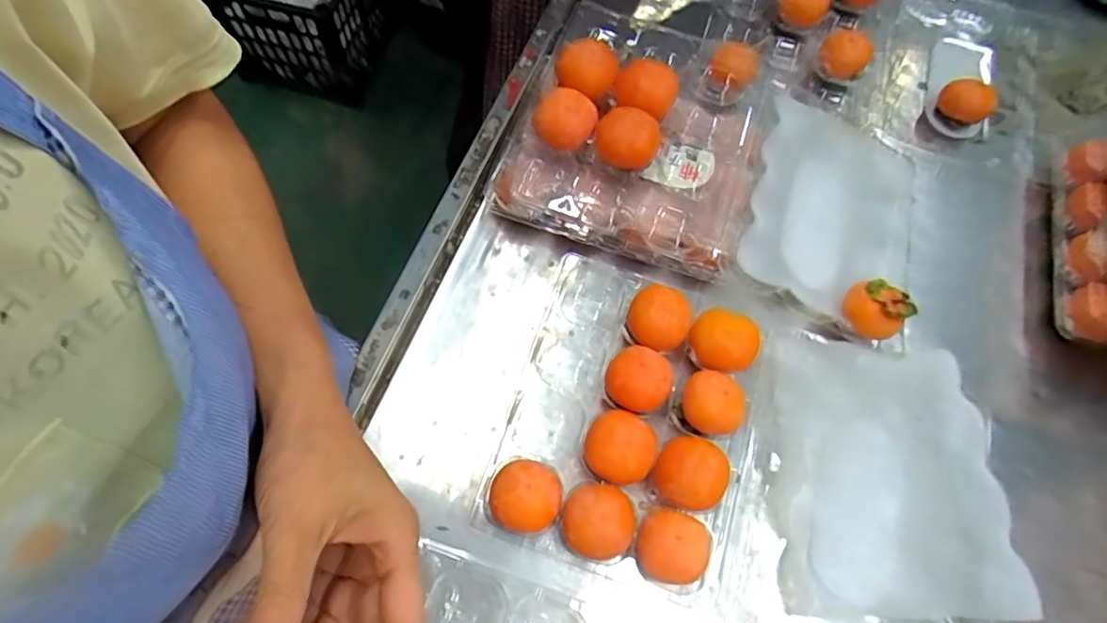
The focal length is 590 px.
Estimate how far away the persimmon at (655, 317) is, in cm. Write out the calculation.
Edges: (629, 306), (690, 328)
Real size ~ 5.1 cm
Size in pixels = sqrt((690 - 629)**2 + (328 - 306)**2) = 65 px
Distance = focal length * real size / size in pixels = 590 * 5.1 / 65 = 46.3 cm
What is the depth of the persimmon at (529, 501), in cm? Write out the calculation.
Edges: (525, 458), (525, 534)
Real size ~ 5.3 cm
Size in pixels = 534 - 458 = 76 px
Distance = focal length * real size / size in pixels = 590 * 5.3 / 76 = 41.1 cm
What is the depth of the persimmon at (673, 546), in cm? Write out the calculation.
Edges: (673, 509), (673, 585)
Real size ~ 5.1 cm
Size in pixels = 585 - 509 = 76 px
Distance = focal length * real size / size in pixels = 590 * 5.1 / 76 = 39.6 cm
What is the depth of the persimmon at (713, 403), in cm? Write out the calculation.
Edges: (713, 370), (713, 437)
Real size ~ 5.0 cm
Size in pixels = 437 - 370 = 67 px
Distance = focal length * real size / size in pixels = 590 * 5.0 / 67 = 44.0 cm
